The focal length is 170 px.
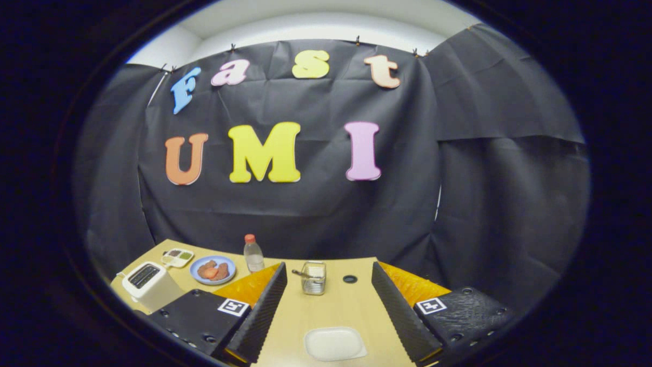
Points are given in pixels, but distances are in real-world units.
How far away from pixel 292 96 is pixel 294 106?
69 mm

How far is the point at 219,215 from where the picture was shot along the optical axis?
2.506 ft

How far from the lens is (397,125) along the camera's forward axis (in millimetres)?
752

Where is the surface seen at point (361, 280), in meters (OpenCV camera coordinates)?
(0.128, 0.404, 0.528)

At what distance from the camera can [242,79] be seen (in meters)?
0.70

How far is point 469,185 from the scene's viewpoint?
0.55 meters

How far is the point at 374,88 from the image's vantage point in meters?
0.75

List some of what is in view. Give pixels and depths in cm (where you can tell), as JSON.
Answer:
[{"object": "light wooden table", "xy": [353, 307], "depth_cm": 38.5}, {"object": "blue plate", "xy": [213, 269], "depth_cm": 49.0}, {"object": "white toaster", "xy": [148, 283]}, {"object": "small white divided tray", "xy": [177, 257]}, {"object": "plastic bottle", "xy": [253, 253], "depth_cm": 46.2}, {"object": "white empty-looking tray", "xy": [334, 344]}]

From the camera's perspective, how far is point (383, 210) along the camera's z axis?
0.81 m

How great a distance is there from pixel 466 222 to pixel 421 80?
2.957ft

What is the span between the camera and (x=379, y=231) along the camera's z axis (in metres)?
0.82

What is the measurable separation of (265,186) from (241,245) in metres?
0.39

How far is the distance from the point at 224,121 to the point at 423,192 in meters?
1.09

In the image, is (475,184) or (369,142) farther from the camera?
(369,142)

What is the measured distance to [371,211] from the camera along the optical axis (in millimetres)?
825

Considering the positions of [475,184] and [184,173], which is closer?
[475,184]

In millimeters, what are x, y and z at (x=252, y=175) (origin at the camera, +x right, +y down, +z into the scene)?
(-353, -43, 781)
